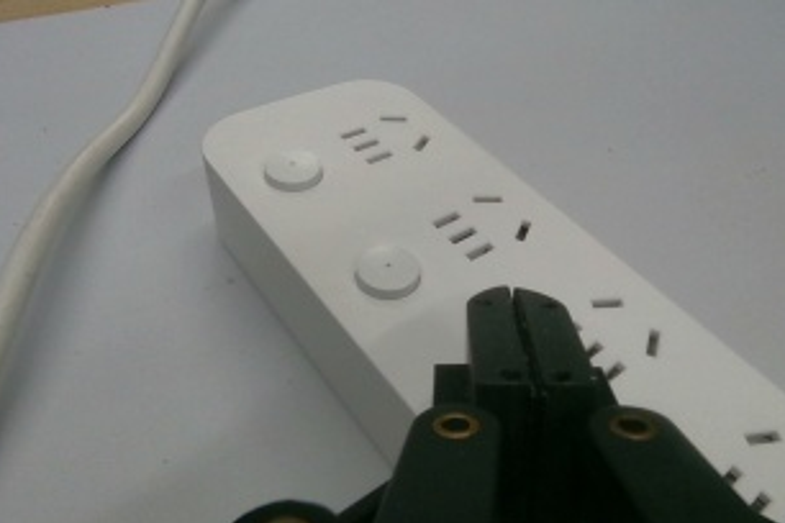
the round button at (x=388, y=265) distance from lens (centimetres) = 12.3
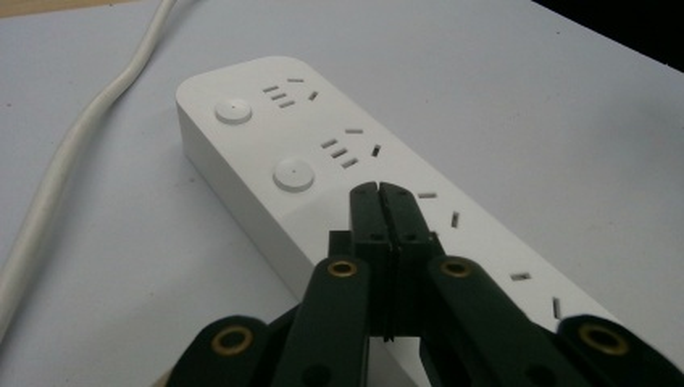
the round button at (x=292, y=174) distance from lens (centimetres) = 12.4
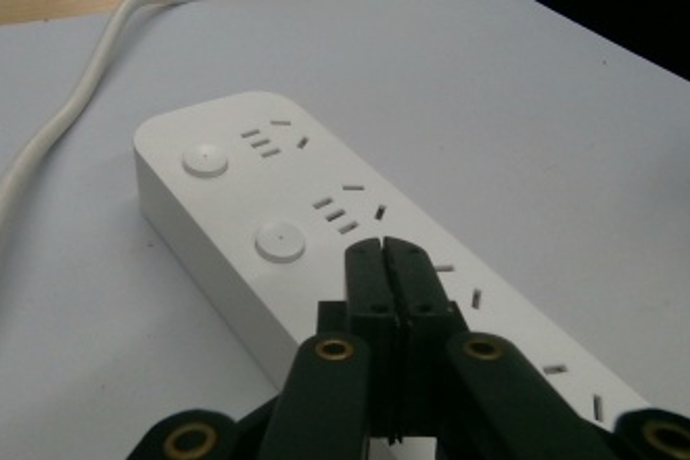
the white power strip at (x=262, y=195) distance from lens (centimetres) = 14.5
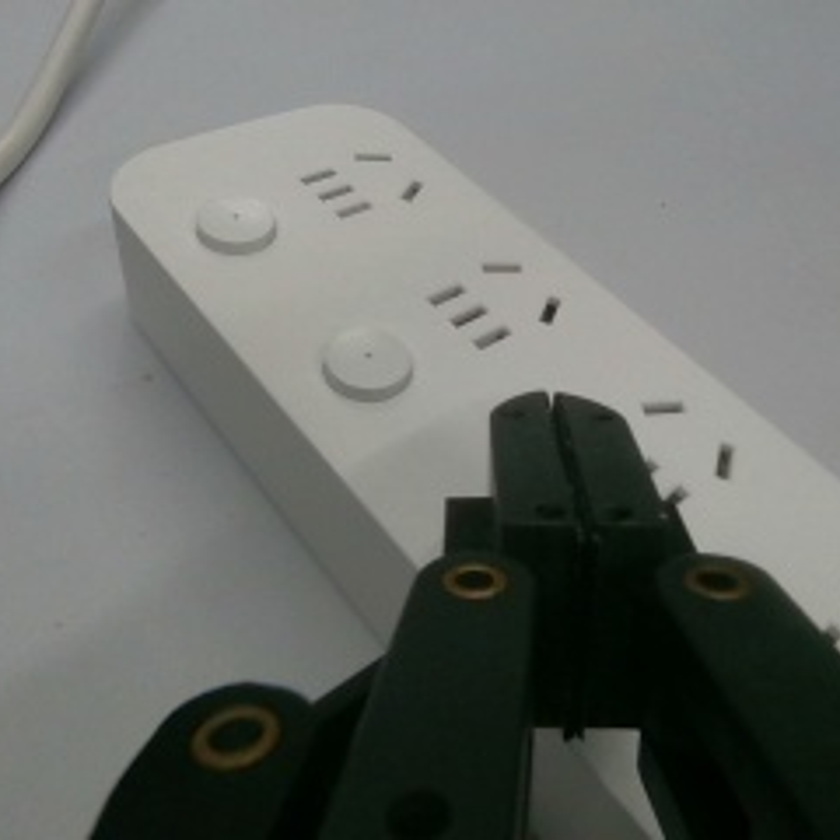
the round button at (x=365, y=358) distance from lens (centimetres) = 12.3
